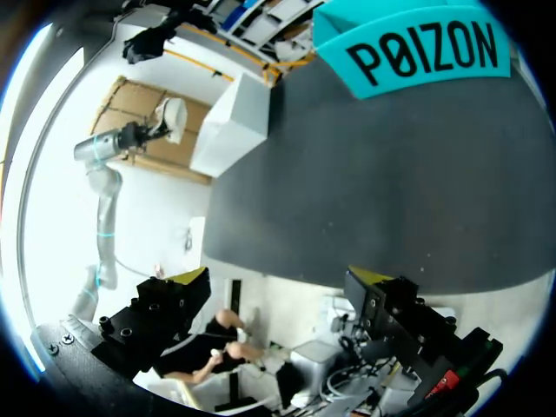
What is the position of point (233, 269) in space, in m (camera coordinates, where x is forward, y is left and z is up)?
(1.371, 0.364, -0.509)

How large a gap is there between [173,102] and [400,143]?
59.2cm

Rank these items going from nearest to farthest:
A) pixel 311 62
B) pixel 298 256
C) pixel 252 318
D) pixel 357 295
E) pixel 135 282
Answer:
pixel 357 295
pixel 298 256
pixel 311 62
pixel 135 282
pixel 252 318

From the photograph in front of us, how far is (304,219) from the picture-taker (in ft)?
1.225

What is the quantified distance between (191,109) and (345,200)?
172.8 centimetres

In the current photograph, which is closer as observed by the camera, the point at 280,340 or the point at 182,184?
the point at 280,340

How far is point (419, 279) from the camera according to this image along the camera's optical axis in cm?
18.4

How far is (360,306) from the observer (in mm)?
83

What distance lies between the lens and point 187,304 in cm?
7.6

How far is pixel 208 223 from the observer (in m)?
0.779

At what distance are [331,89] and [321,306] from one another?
1.058 metres

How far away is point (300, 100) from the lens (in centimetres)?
48.2

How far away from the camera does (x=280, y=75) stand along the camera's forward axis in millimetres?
2005

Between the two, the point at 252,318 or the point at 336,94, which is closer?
the point at 336,94

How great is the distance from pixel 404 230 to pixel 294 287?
1208 millimetres

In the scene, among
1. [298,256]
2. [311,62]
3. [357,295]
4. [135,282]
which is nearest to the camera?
[357,295]

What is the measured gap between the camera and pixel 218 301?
1.637 metres

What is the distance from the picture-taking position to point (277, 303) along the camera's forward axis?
53.96 inches

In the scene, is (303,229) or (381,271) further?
(303,229)

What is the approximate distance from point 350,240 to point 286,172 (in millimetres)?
239

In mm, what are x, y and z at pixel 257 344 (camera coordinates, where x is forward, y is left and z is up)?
(1404, 208, -1345)

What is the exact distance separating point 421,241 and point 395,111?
0.231 m

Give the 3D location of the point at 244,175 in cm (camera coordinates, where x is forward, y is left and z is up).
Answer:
(61.5, 11.8, 10.4)
